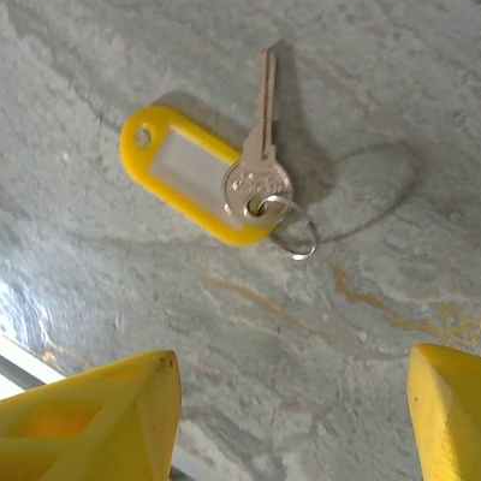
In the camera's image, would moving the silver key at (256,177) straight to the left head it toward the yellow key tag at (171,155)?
yes

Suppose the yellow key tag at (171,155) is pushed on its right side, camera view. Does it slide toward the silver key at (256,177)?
no

